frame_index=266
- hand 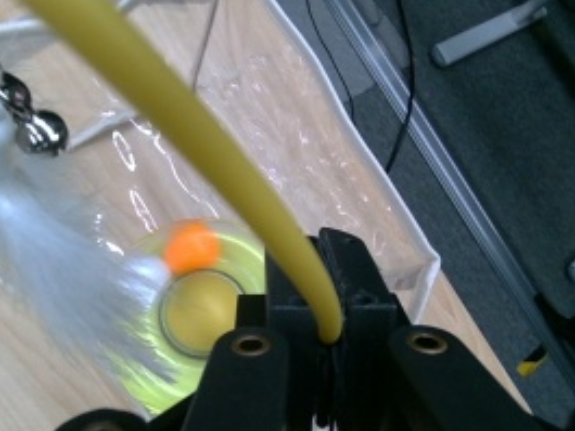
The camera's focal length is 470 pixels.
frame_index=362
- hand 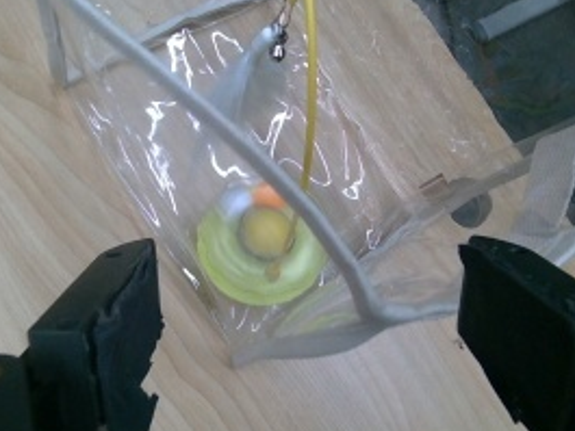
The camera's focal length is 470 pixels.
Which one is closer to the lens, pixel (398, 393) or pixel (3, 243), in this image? Pixel (3, 243)
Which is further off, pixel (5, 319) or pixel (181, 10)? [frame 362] Pixel (181, 10)
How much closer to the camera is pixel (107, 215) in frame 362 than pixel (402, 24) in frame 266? 1.14m
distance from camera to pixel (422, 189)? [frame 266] Roughly 1.37m
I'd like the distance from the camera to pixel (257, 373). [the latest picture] Roughly 0.33m
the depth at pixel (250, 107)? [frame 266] Roughly 0.48m
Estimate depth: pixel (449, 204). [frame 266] Roughly 1.39m
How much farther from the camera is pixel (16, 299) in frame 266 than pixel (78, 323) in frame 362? 0.31m
